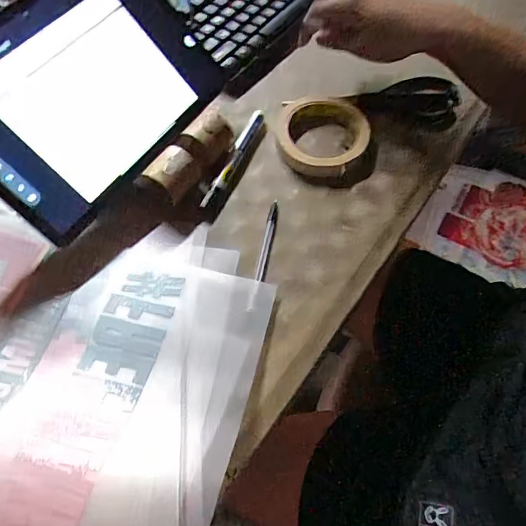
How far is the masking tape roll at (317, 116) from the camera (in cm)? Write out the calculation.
Edge pixels: (276, 140), (371, 140)
Actual size across the view ≈ 10.0 cm
Size in the image = 371 - 276 = 95 px
Focal length ≈ 450 px
Distance from the camera = focal length · actual size / size in the image = 450 · 10.0 / 95 = 47.4 cm
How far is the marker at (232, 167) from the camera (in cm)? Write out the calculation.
Edge pixels: (263, 115), (203, 220)
Actual size across the view ≈ 12.4 cm
Size in the image = √((263 - 203)² + (220 - 115)²) = 121 px
Distance from the camera = focal length · actual size / size in the image = 450 · 12.4 / 121 = 46.1 cm
